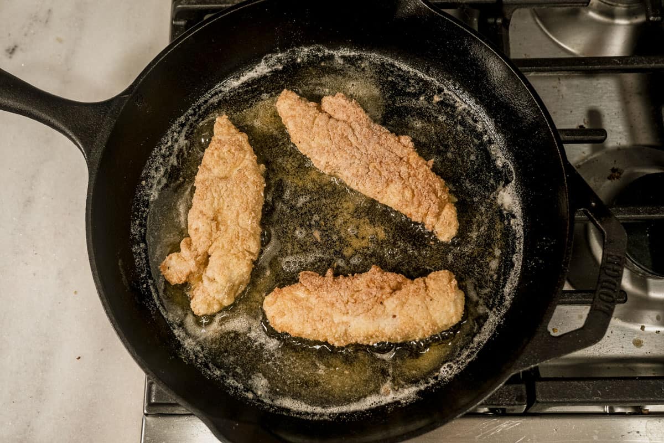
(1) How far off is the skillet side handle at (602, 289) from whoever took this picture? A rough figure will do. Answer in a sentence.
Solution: The skillet side handle at (602, 289) has a depth from the camera of 17 inches.
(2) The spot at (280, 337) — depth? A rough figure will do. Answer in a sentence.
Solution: The estimated depth of the spot at (280, 337) from the camera is 20 inches.
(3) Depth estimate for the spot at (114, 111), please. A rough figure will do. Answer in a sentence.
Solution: From where the picture was taken, the spot at (114, 111) is about 19 inches away.
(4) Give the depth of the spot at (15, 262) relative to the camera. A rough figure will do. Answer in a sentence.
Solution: Relative to the camera, the spot at (15, 262) sits at a depth of 21 inches.
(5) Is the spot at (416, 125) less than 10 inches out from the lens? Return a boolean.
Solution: False
